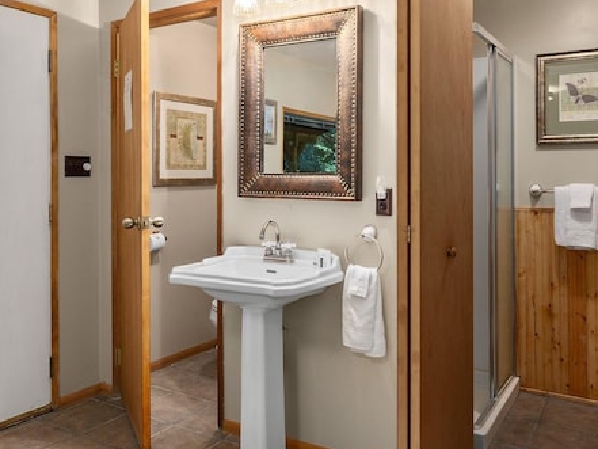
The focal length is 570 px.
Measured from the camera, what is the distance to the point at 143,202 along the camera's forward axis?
2.64 m

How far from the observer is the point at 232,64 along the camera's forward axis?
2.86 meters

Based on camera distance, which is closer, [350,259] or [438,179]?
[438,179]

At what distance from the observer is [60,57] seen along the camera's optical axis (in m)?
3.23

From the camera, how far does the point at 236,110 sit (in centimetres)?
284

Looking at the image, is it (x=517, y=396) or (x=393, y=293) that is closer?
(x=393, y=293)

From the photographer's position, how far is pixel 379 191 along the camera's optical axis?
2450mm

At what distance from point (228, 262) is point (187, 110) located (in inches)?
66.6

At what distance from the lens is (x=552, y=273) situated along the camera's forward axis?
3.50 m

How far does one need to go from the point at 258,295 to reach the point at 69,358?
1.67 metres

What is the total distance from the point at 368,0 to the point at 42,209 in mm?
2032

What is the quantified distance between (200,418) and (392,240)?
1541 mm

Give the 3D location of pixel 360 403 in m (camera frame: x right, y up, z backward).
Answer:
(0.28, -0.81, -2.56)

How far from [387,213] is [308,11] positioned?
1009 mm

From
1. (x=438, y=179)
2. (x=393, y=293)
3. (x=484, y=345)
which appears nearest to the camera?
(x=438, y=179)

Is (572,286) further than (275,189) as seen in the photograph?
Yes

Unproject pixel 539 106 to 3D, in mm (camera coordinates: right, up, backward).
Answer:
(1477, 726, -3494)

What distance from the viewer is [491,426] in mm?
2849

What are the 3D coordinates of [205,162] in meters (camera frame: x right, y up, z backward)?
(-0.70, 0.47, -4.29)

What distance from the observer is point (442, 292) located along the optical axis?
2008 millimetres

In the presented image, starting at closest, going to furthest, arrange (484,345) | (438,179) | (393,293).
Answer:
(438,179), (393,293), (484,345)

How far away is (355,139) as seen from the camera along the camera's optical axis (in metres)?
2.48

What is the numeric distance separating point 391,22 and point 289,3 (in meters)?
0.50
